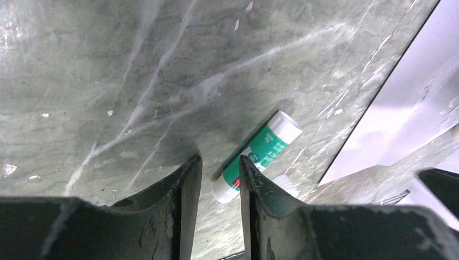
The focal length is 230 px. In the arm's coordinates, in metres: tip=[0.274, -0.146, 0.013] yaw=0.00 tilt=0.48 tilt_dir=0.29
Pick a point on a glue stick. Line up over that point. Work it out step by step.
Glue stick: at (261, 153)
Going straight down, the gripper lands at: (215, 151)
Error right in the picture ≈ 0.026 m
Error up in the picture ≈ 0.001 m
Picture right, in the arm's axes = (cos(yaw), sin(yaw)) = (cos(0.00), sin(0.00)) = (1.000, 0.000)
Picture up, in the arm's axes = (-sin(yaw), cos(yaw)) = (0.000, 1.000)
Move = error right · picture right + error up · picture up = 0.026 · (1.000, 0.000) + 0.001 · (0.000, 1.000) = (0.026, 0.001) m
New position = tip + move = (0.274, -0.146) + (0.026, 0.001) = (0.300, -0.145) m
Length of the move = √(0.026² + 0.001²) = 0.026 m
Lined up before the move (within 0.02 m)? 0.026 ≥ 0.02, so no
